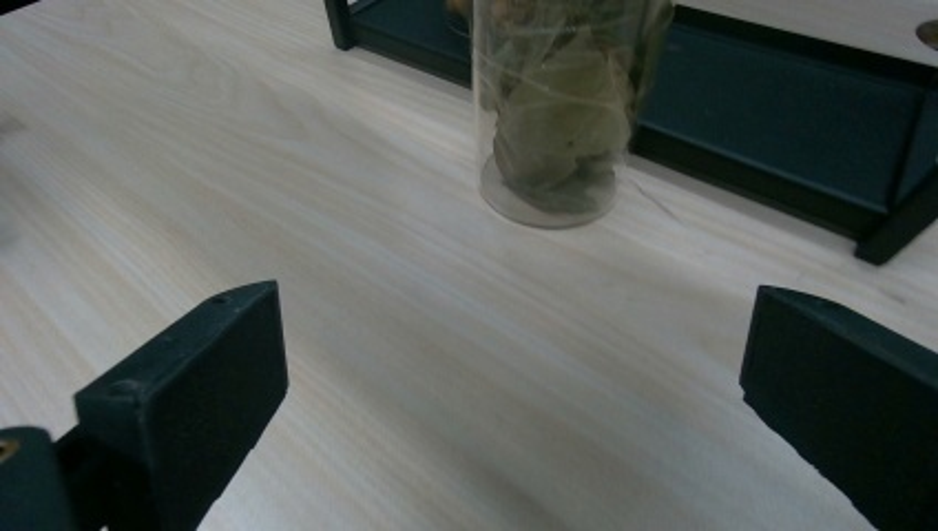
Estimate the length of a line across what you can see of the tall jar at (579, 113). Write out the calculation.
Actual size ≈ 5.8 cm
Edges: (476, 113), (636, 113)
Size in pixels = 636 − 476 = 160 px
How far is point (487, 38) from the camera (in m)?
0.156
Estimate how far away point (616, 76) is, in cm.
15.6
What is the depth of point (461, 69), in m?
0.257
